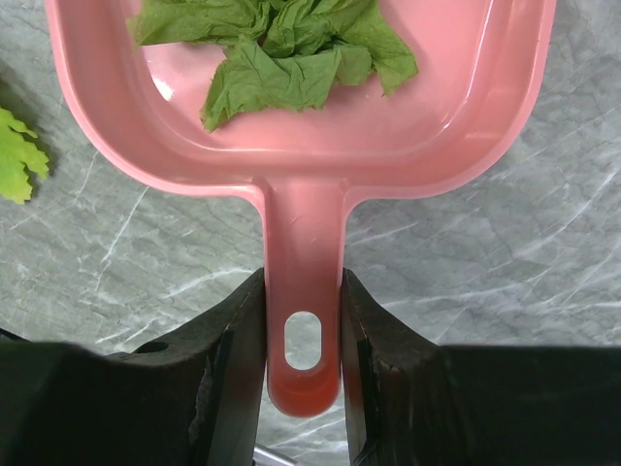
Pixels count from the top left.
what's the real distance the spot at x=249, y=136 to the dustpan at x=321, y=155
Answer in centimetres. 2.7 centimetres
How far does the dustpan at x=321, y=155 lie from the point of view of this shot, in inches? 5.6 inches
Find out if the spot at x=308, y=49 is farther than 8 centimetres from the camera yes
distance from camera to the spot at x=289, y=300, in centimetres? 12.8 centimetres
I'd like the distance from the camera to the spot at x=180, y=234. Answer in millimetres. 178 millimetres
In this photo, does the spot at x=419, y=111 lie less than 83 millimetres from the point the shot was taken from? no
